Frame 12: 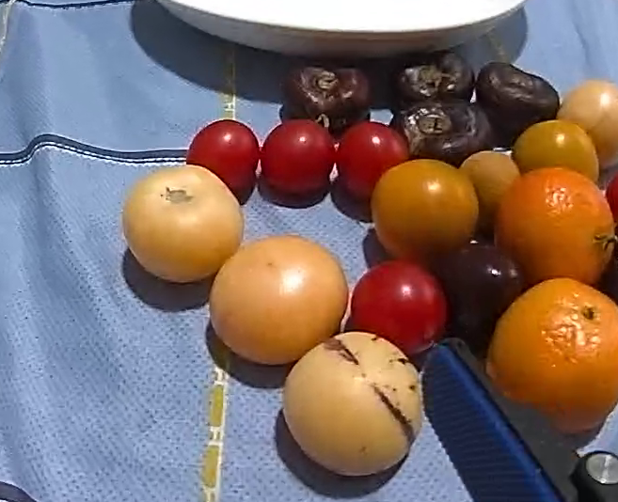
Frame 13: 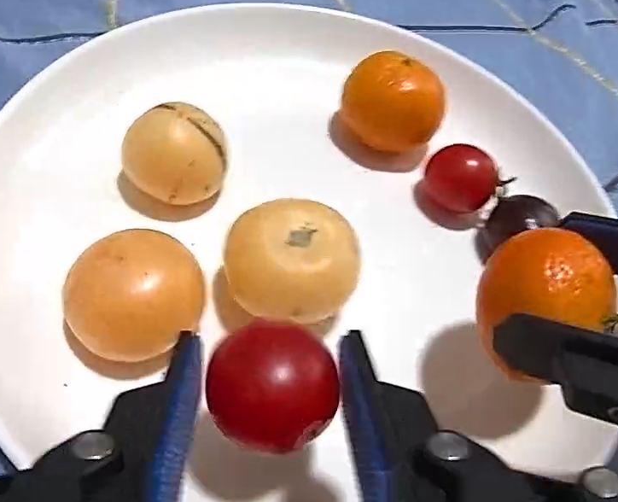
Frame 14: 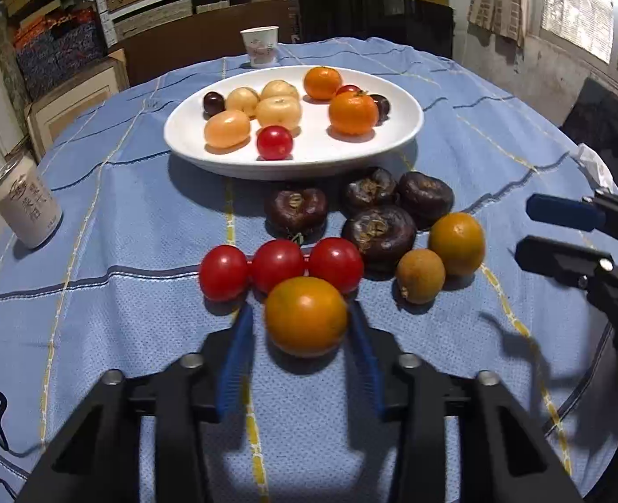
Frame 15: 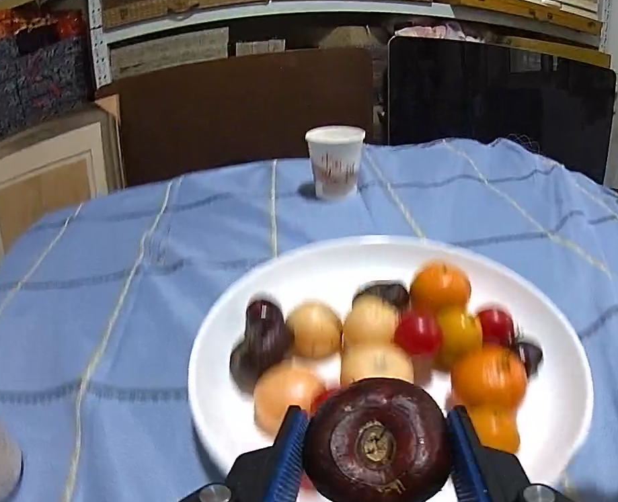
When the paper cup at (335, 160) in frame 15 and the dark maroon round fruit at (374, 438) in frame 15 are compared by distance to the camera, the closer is the dark maroon round fruit.
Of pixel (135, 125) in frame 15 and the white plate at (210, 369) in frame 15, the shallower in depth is the white plate at (210, 369) in frame 15.
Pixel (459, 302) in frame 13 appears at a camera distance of 197 mm.
